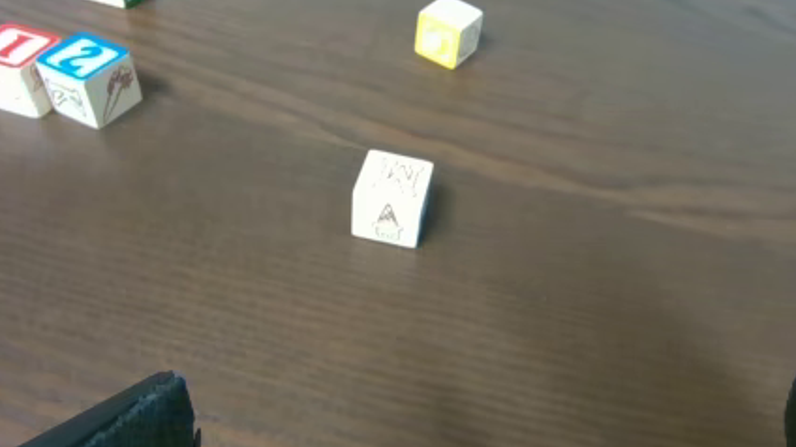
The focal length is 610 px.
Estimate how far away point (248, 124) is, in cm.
31.9
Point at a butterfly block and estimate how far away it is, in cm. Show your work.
Position in the image: (87, 68)
Edges: (69, 36), (111, 120)
Apparent size = √((111 − 69)² + (120 − 36)²) = 94 px
True size ≈ 4.4 cm
Distance = focal length × true size ÷ apparent size = 610 × 4.4 ÷ 94 = 28.6 cm
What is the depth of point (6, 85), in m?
0.285
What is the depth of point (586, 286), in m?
0.284
